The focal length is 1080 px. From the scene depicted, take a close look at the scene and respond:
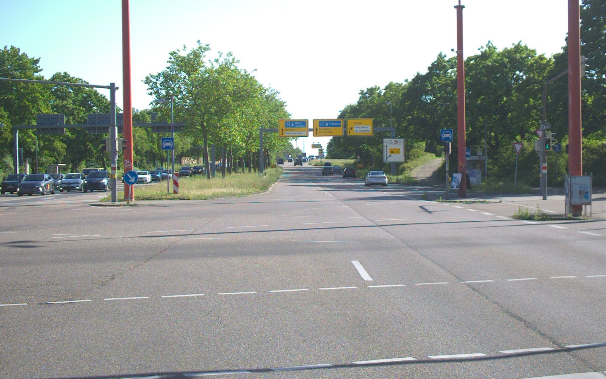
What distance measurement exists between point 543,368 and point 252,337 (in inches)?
118

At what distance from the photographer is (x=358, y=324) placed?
10891 millimetres

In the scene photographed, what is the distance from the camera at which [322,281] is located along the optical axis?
14790 mm

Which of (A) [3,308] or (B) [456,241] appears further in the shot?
(B) [456,241]

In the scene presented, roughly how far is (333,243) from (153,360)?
13479 mm

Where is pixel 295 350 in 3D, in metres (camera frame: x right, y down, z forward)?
(-0.04, 1.41, 9.33)

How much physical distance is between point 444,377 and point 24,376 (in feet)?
10.4

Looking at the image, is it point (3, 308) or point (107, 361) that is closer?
point (107, 361)

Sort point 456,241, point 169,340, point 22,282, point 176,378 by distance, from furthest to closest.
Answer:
point 456,241 → point 22,282 → point 169,340 → point 176,378

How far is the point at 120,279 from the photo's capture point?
15.0 meters

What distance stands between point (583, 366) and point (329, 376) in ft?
6.71

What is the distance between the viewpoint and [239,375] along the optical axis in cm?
815

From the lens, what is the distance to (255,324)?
10.9 meters

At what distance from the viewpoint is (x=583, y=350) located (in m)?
9.29

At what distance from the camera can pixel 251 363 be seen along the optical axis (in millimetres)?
8676

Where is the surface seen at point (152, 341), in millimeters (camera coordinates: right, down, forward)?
(-1350, 1402, 9810)

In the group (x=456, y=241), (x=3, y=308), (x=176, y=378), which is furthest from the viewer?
(x=456, y=241)

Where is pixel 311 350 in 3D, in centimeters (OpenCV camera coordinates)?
(9, 140, 927)

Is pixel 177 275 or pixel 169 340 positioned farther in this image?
pixel 177 275

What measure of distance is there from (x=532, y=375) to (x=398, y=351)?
148cm

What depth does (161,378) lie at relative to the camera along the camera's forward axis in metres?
8.02

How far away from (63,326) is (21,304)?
5.82ft

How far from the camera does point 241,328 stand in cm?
1051
